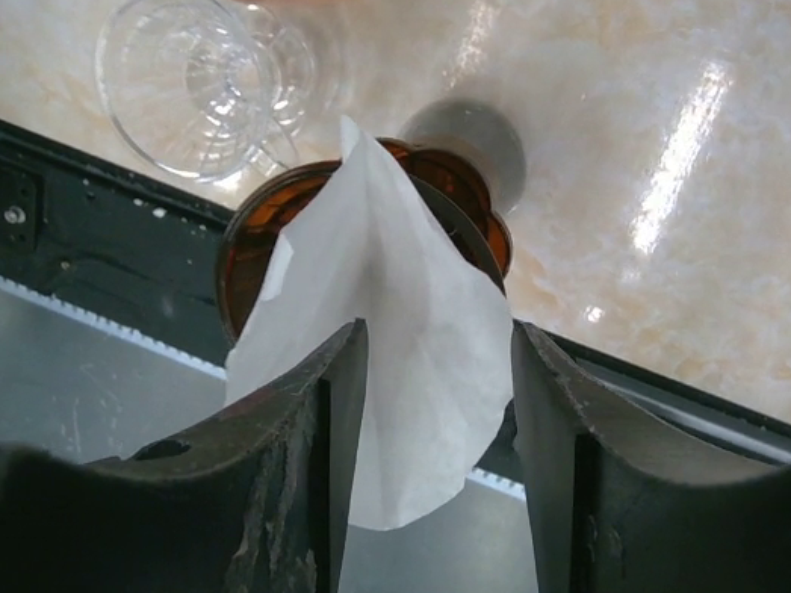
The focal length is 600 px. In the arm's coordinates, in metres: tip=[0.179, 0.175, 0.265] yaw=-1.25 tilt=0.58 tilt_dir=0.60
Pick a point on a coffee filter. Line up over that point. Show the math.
Coffee filter: pixel (400, 321)
Going straight down, the gripper lands at: (453, 300)
Offset right in the image ≈ -0.015 m
Offset up in the image ≈ -0.009 m
Image right, in the arm's axes = (cos(yaw), sin(yaw)) = (cos(-1.25), sin(-1.25)) = (0.315, -0.949)
Image up, in the arm's axes = (-sin(yaw), cos(yaw)) = (0.949, 0.315)
Move = offset right * image right + offset up * image up = -0.015 * (0.315, -0.949) + (-0.009) * (0.949, 0.315) = (-0.013, 0.011) m
Target = tip + move = (0.179, 0.175) + (-0.013, 0.011) = (0.166, 0.186) m
Length of the move = sqrt((-0.013)^2 + 0.011^2) = 0.017 m
Lined up before the move (within 0.02 m)? 0.017 < 0.02, so yes
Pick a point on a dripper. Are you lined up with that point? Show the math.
Dripper: pixel (257, 239)
Going straight down, the gripper lands at: (453, 300)
Offset right in the image ≈ -0.076 m
Offset up in the image ≈ 0.004 m
Image right, in the arm's axes = (cos(yaw), sin(yaw)) = (cos(-1.25), sin(-1.25)) = (0.315, -0.949)
Image up, in the arm's axes = (-sin(yaw), cos(yaw)) = (0.949, 0.315)
Move = offset right * image right + offset up * image up = -0.076 * (0.315, -0.949) + 0.004 * (0.949, 0.315) = (-0.020, 0.073) m
Target = tip + move = (0.179, 0.175) + (-0.020, 0.073) = (0.159, 0.248) m
Length of the move = sqrt((-0.020)^2 + 0.073^2) = 0.076 m
Lined up (within 0.02 m)? 0.076 >= 0.02, so no
